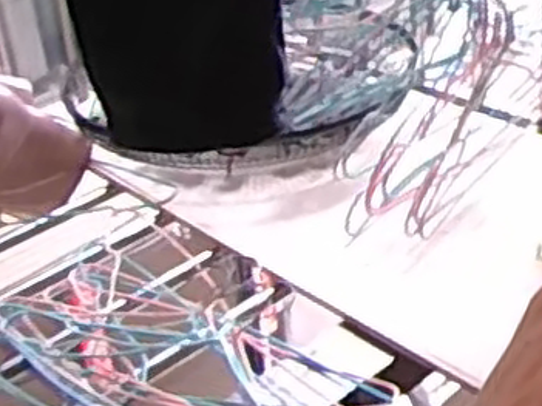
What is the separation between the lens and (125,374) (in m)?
0.950

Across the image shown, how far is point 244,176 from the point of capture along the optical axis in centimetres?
123.2

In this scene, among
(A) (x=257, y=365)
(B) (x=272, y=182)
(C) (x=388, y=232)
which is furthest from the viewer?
(B) (x=272, y=182)

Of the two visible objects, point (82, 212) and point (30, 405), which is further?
point (82, 212)

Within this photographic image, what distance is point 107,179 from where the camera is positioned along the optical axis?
1.299 m

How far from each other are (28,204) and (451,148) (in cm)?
51.0

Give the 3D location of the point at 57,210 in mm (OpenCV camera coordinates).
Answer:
(-251, 9, 1260)

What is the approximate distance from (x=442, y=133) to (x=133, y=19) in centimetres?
38.4

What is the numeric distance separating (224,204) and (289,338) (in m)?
0.258

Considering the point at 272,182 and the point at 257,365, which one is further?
the point at 272,182

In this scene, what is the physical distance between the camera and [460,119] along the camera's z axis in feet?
3.609

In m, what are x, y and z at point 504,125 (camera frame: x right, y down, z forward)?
(0.254, -0.084, 1.140)

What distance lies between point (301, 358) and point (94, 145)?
1.555ft

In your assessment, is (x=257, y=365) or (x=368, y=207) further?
(x=368, y=207)

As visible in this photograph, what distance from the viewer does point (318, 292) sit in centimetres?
103.0

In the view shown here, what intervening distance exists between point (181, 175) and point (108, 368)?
0.356 metres

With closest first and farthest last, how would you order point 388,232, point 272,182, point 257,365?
point 257,365, point 388,232, point 272,182

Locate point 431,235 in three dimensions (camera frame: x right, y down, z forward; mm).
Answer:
(161, 32, 1053)

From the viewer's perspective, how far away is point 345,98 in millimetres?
1213

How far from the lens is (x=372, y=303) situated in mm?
1025

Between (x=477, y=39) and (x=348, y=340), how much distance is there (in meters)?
0.373

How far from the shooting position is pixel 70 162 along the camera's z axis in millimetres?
1288

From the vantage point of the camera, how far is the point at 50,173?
4.168ft
